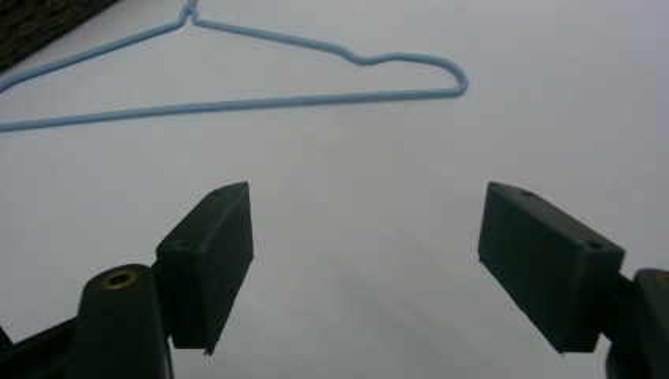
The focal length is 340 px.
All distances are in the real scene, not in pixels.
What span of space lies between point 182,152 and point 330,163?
91mm

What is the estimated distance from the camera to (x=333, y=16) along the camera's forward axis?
0.859 feet

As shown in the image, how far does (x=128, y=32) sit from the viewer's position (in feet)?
0.887

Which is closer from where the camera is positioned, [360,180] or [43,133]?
[360,180]

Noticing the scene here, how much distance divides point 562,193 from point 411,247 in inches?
3.36

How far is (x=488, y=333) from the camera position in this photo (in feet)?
0.479

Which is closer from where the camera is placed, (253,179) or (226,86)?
(253,179)

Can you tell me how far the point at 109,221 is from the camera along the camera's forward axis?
0.188 metres

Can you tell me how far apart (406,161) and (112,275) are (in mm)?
155

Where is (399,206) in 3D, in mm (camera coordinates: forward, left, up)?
(179, -35, -8)

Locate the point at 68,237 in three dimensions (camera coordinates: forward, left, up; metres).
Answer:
(0.185, 0.144, -0.026)

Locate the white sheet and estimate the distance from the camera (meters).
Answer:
(363, 196), 0.184 meters

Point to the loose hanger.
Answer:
(316,98)

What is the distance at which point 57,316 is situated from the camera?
164mm

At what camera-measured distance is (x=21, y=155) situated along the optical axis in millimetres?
216

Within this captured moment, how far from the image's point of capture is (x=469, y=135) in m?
0.198

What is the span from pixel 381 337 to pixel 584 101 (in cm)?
18.5

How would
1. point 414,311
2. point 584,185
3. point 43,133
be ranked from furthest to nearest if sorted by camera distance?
point 43,133 > point 584,185 > point 414,311

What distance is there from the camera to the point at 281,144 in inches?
8.07
